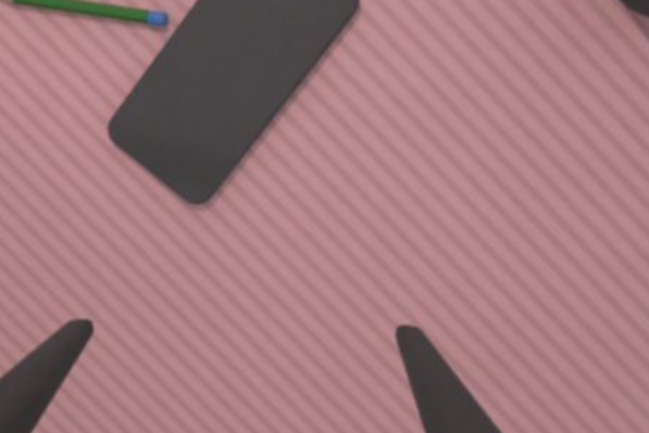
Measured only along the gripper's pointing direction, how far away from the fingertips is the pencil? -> 9.4 in.
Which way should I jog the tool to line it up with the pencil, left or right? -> Left.
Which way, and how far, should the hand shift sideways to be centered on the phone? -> Left 0.9 in.
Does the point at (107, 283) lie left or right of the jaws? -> Left.
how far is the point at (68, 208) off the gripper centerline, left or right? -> Left 5.1 in.
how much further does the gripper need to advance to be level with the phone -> 8.9 in.
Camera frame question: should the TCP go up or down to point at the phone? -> Up.
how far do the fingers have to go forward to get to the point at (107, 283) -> 8.6 in.
